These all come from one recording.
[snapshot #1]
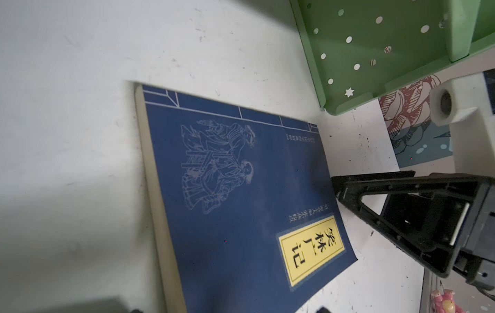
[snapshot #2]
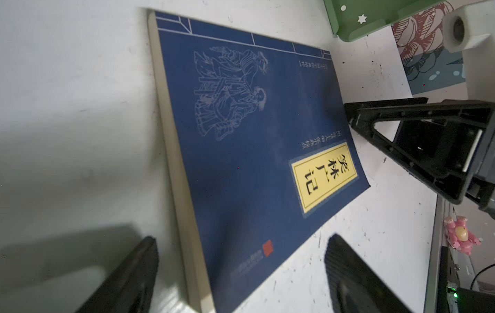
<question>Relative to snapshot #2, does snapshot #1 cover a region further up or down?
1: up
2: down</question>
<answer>1</answer>
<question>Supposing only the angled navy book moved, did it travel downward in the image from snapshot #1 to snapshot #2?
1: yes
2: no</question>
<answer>2</answer>
